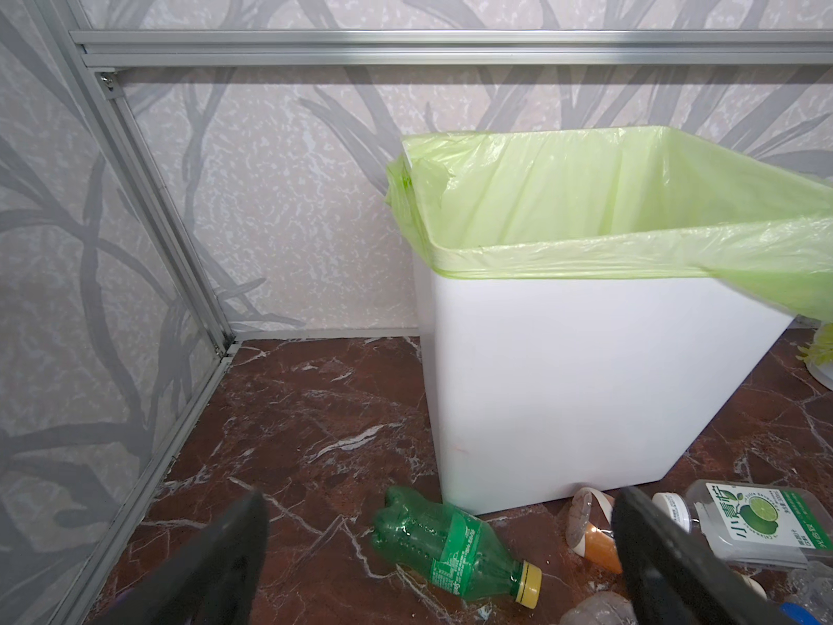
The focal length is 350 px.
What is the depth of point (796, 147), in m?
0.488
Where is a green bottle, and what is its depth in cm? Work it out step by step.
Position in the image: (446, 546)
Edges: (378, 511), (539, 594)
Size in the image = sqrt((539 - 378)**2 + (594 - 511)**2) = 181 px
Real size ~ 15.7 cm
Depth = focal length * real size / size in the image = 350 * 15.7 / 181 = 30.4 cm
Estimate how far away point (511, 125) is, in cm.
46.1
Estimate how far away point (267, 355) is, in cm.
57.5
